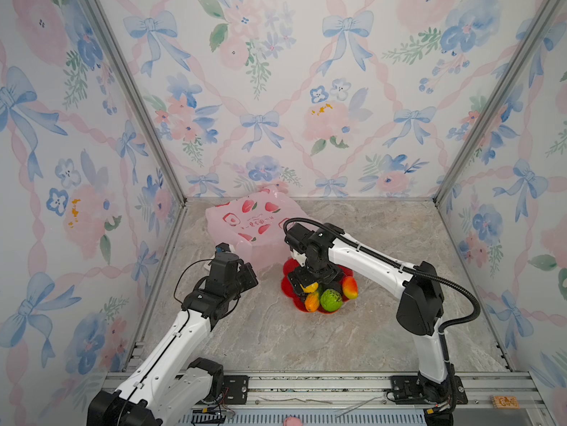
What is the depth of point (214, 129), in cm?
101.9
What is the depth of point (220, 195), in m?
1.274
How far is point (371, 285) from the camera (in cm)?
97.6
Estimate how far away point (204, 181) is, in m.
1.213
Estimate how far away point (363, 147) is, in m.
1.091
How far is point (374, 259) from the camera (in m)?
0.558
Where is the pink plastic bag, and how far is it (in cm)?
(253, 224), 98.0 cm
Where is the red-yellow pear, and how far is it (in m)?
(350, 288), 0.875 m
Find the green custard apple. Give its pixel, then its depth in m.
(331, 301), 0.829 m
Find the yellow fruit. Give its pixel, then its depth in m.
(312, 287), 0.861 m
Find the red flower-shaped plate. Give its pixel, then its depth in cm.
(287, 289), 91.9 cm
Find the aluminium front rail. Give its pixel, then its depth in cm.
(335, 400), 74.4 cm
